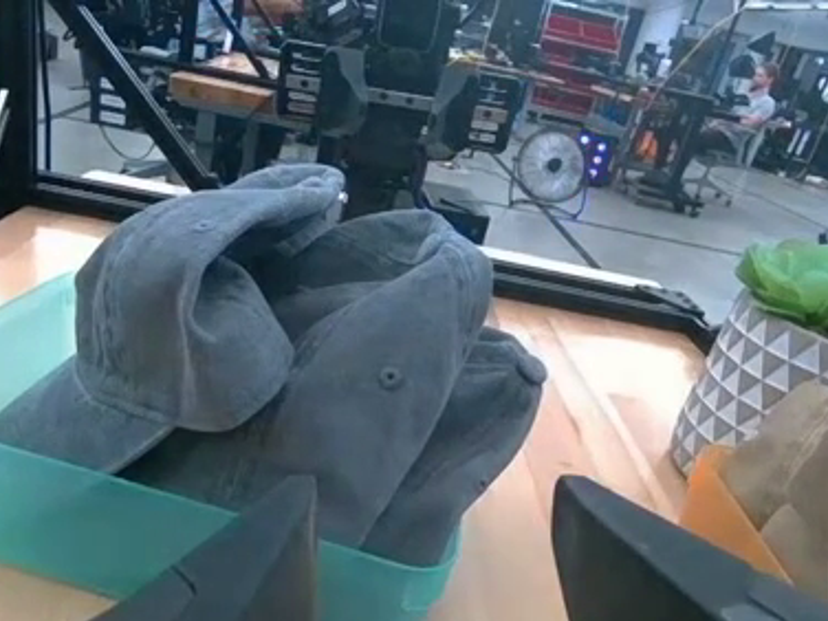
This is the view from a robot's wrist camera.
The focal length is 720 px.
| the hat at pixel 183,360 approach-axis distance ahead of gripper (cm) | 15.1 |
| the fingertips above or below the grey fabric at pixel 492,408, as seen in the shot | below |
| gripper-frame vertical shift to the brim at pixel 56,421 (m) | 0.061 down |
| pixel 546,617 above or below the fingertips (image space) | below |
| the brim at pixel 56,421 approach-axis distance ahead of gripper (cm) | 18.1 |
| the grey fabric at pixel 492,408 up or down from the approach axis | down |
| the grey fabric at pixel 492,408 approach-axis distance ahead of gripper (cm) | 19.0 |
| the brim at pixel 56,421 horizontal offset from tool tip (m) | 0.136 to the left |
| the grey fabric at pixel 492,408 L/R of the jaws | right |
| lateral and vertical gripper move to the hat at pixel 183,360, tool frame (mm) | 72 to the left; 24 down |
